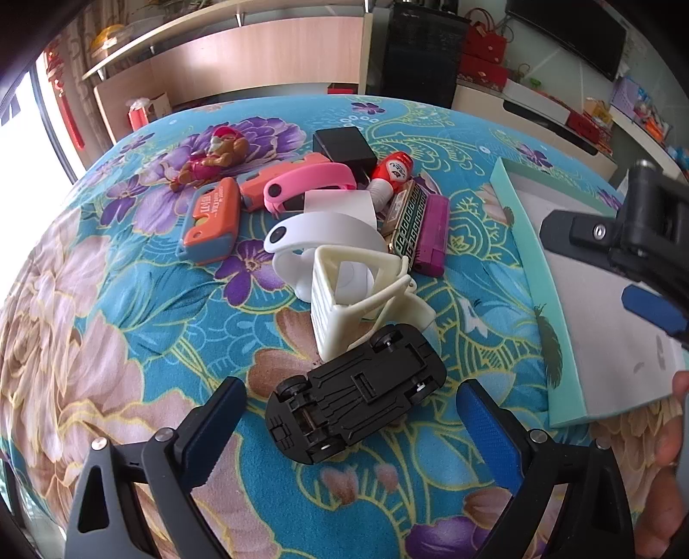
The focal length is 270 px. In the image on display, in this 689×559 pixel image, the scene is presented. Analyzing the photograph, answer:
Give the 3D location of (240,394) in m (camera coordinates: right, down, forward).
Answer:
(-0.047, 0.039, 0.103)

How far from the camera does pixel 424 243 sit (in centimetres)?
15.7

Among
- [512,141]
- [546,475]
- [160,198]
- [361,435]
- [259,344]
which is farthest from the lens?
[512,141]

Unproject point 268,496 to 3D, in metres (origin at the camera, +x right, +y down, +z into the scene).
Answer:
(-0.036, 0.085, 0.090)

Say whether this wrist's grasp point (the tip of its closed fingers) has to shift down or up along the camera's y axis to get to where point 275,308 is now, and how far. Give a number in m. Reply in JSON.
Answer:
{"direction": "up", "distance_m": 0.032}

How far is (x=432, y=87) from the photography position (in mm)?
854

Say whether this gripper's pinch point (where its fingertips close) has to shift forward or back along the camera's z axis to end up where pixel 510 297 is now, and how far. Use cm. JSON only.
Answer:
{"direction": "forward", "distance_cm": 2.0}

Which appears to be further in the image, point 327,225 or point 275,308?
point 275,308

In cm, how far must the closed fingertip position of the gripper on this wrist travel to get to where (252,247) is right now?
9.6

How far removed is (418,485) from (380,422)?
0.136ft

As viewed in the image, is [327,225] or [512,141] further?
[512,141]

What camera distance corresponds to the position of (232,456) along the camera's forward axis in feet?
0.318

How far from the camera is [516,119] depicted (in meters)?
0.894

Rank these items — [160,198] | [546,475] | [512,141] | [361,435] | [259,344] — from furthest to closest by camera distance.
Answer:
[512,141] → [160,198] → [259,344] → [361,435] → [546,475]

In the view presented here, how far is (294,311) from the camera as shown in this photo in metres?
0.137

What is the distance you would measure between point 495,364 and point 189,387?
0.527 ft

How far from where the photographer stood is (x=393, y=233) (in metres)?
0.144

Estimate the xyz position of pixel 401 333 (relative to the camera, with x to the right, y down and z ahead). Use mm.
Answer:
(22, 13, 111)

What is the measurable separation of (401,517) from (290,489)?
50mm

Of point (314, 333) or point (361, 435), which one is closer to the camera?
point (361, 435)

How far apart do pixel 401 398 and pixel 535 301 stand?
11.8cm

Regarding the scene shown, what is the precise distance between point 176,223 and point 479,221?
0.241 meters

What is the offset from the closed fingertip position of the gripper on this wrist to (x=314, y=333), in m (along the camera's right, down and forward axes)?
(-0.017, -0.020, 0.000)

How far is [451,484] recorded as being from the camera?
9.5 centimetres

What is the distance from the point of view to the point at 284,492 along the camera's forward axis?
92mm

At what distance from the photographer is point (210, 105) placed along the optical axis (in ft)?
1.014

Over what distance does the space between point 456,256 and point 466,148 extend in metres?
0.180
